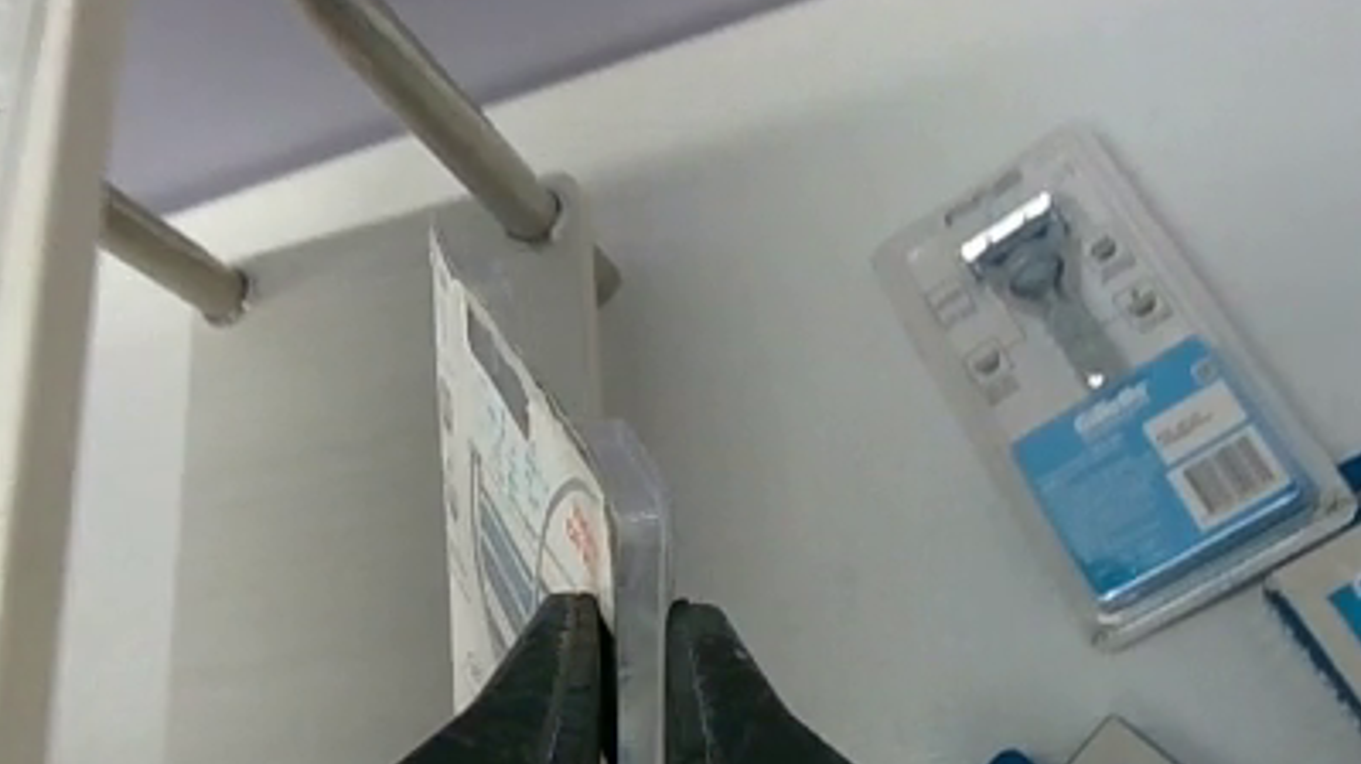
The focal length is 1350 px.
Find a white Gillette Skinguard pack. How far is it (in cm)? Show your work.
Pixel: (1110, 400)
Edges: (987, 459), (1219, 316)
Size in the image = √((1219 − 987)² + (459 − 316)²) = 273 px
Real size ≈ 10.1 cm
Distance from the camera = focal length × real size / size in the image = 1350 × 10.1 / 273 = 49.9 cm
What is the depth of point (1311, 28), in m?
0.542
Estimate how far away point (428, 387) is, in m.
0.567
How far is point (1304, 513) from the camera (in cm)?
46.5
